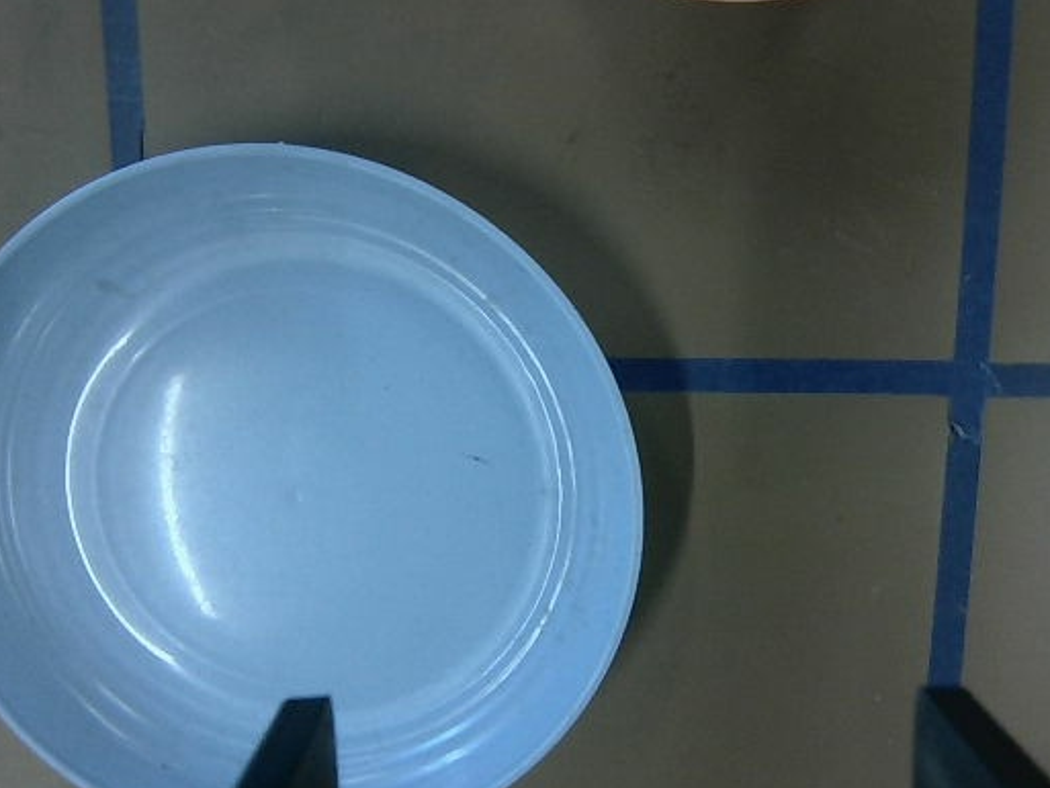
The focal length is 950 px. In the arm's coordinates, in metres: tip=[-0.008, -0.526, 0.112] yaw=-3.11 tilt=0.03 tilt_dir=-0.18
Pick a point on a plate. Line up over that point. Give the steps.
Plate: pixel (269, 432)
Spot straight below the gripper: (602, 536)
Error right in the image: about -0.095 m
Error up in the image: about 0.030 m
Image right, in the arm's axes = (cos(yaw), sin(yaw)) = (cos(-3.11), sin(-3.11)) = (-1.000, -0.032)
Image up, in the arm's axes = (-sin(yaw), cos(yaw)) = (0.032, -1.000)
Move = error right * image right + error up * image up = -0.095 * (-1.000, -0.032) + 0.030 * (0.032, -1.000) = (0.096, -0.027) m
Goal = tip + move = (-0.008, -0.526) + (0.096, -0.027) = (0.088, -0.553) m
Length of the move = sqrt(0.096^2 + (-0.027)^2) = 0.100 m
Lined up to begin with (within 0.02 m)? 0.100 >= 0.02, so no
